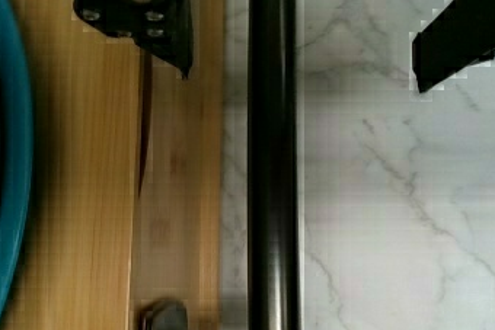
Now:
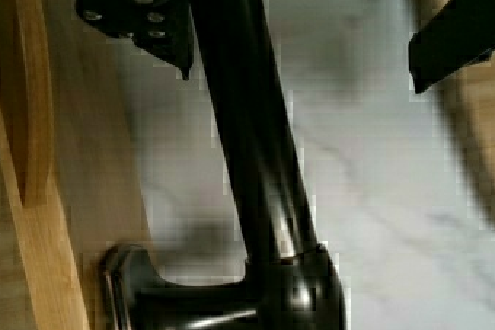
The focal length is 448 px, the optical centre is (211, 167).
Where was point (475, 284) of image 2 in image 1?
out of view
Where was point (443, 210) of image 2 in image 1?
out of view
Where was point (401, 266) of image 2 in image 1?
out of view
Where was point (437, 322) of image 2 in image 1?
out of view
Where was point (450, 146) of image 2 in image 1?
out of view
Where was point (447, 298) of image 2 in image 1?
out of view
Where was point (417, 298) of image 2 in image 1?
out of view
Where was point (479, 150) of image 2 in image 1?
out of view
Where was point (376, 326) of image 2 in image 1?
out of view
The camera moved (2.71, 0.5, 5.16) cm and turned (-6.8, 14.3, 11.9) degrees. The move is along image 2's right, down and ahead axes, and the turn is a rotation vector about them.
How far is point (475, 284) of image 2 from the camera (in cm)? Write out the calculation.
Same point in image 1: out of view, so can't triangulate
Depth ≈ 21.5 cm
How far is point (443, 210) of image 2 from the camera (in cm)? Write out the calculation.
Same point in image 1: out of view, so can't triangulate
Depth ≈ 21.6 cm
